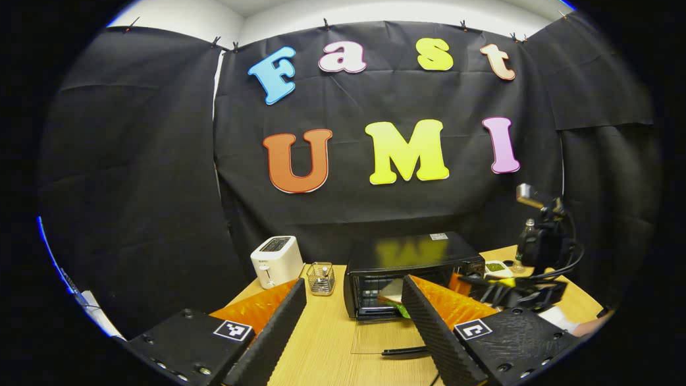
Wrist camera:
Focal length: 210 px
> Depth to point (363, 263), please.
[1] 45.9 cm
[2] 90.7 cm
1
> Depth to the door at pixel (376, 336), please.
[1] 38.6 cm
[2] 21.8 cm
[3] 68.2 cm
1
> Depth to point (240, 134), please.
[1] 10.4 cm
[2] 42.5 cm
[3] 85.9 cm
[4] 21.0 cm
3
